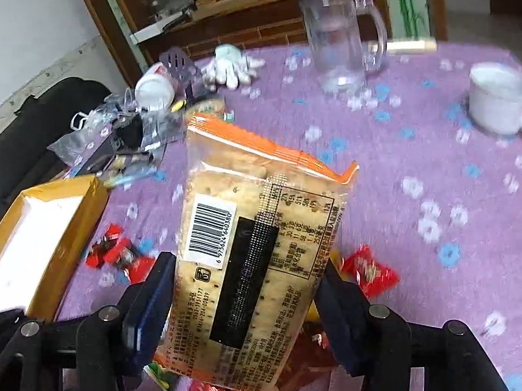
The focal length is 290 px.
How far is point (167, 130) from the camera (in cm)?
44.5
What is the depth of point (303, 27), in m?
1.014
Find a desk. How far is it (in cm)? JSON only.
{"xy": [465, 217], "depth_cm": 19.3}
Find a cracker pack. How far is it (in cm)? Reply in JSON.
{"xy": [257, 254], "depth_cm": 10.2}
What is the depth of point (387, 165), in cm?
27.2
